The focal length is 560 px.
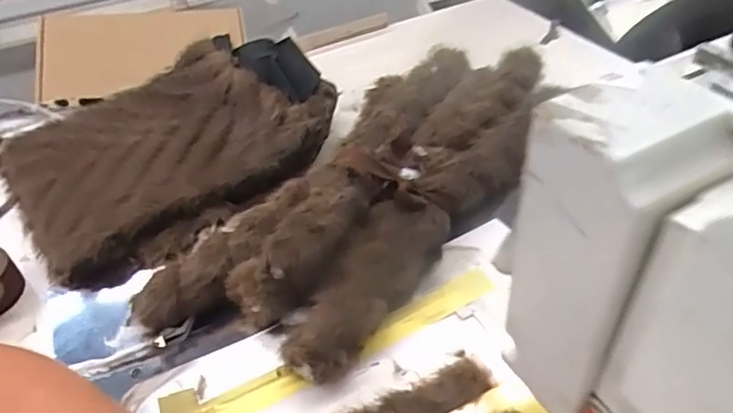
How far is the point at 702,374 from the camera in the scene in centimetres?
13.7

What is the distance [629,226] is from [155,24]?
989mm

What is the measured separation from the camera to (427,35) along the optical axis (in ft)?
2.687

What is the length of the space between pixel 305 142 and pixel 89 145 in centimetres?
23.6

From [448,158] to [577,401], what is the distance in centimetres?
31.3

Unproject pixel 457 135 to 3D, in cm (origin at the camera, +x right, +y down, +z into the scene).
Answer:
(8.5, -6.6, 51.5)

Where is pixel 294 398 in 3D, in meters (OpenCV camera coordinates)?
(-0.047, 0.127, 0.367)

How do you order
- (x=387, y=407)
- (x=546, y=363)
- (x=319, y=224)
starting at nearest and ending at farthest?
(x=546, y=363), (x=387, y=407), (x=319, y=224)

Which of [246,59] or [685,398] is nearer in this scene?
[685,398]

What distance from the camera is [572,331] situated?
184mm

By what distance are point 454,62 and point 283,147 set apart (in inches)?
9.48

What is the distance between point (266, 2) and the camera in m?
1.047

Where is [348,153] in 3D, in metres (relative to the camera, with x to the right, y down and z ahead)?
(-0.016, -0.046, 0.483)

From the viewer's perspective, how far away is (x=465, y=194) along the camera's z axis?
45.0cm

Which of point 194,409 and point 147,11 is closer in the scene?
point 194,409

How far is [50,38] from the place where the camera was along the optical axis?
36.81 inches

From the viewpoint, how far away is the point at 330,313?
0.372m

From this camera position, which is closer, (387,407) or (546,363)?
(546,363)

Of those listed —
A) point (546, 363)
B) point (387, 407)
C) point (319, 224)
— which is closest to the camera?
point (546, 363)

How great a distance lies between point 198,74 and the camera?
632mm

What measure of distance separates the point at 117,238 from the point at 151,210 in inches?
1.39

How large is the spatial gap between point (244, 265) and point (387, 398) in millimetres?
143

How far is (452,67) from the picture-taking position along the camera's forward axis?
0.638 m
